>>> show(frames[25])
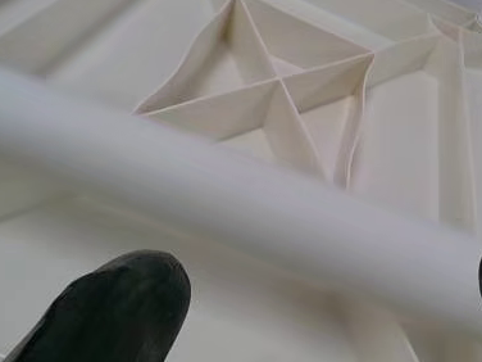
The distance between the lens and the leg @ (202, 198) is 0.144 metres.
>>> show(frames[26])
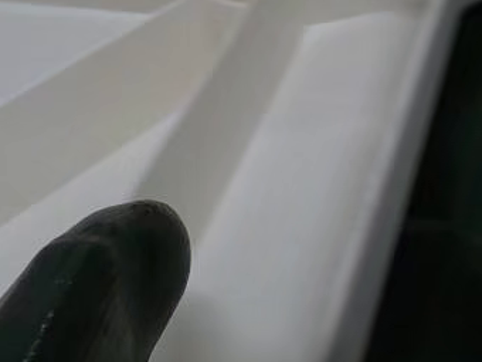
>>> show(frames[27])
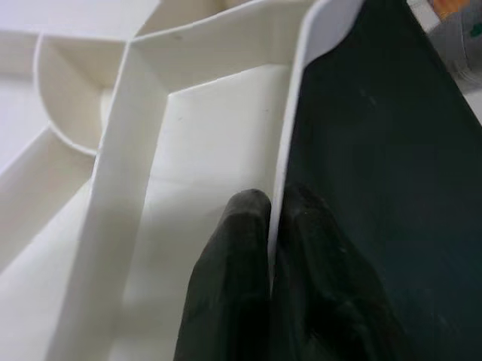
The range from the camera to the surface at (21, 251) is 0.130 metres.
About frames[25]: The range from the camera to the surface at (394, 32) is 0.374 metres.
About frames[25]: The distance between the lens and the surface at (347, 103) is 0.292 metres.
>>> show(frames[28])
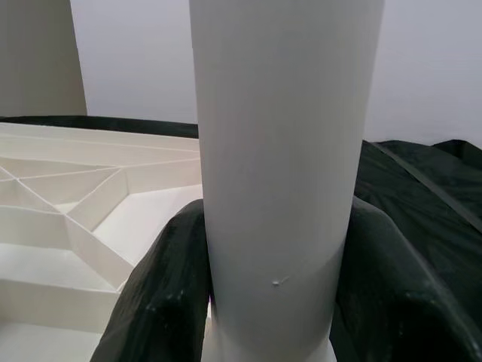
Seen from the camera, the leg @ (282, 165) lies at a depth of 0.056 metres.
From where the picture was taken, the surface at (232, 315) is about 0.073 metres away.
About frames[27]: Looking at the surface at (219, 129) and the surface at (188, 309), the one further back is the surface at (219, 129).
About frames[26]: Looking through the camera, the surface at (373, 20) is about 0.188 metres away.
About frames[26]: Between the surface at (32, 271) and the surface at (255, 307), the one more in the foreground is the surface at (32, 271).
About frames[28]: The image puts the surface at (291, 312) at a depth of 0.068 metres.
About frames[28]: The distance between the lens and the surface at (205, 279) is 0.069 metres.
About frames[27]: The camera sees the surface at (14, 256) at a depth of 0.129 metres.
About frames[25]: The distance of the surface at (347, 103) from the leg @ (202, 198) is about 0.171 metres.
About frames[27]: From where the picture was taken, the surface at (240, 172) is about 0.117 metres away.
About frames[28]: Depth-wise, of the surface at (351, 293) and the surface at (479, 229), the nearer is the surface at (351, 293).
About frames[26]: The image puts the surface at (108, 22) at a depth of 0.225 metres.
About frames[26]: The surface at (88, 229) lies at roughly 0.080 metres from the camera.
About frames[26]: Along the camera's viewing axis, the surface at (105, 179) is 0.172 metres out.
